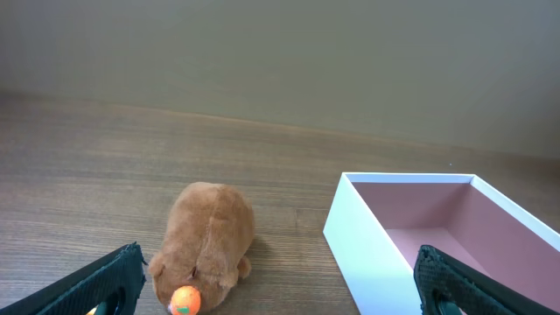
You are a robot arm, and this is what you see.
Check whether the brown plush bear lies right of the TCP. no
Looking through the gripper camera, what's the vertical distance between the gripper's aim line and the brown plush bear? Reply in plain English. Aligning the fingers with the brown plush bear, as seen in the wrist camera, takes a vertical move of 0.096 m down.
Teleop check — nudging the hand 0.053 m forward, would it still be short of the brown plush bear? yes
